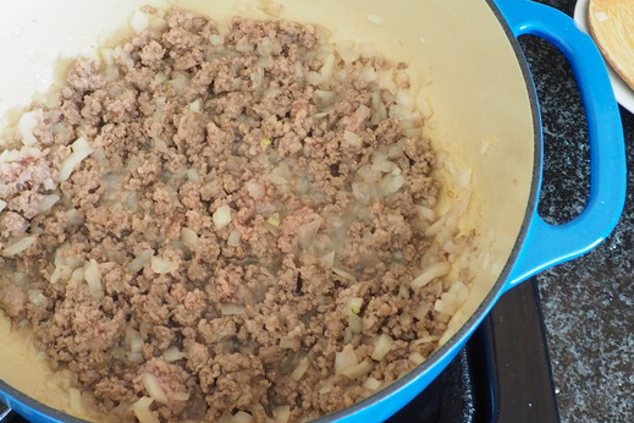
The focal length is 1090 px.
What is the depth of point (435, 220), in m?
0.546
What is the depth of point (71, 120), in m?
0.585
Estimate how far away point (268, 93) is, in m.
0.588
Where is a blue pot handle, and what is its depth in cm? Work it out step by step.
Location: (600, 139)
Edges: (561, 12), (583, 252)
Span in the image = sqrt((583 - 561)^2 + (252 - 12)^2) = 241 px
Physical span ≈ 9.9 cm
Depth = focal length * physical span / span in the image = 1090 * 9.9 / 241 = 44.8 cm
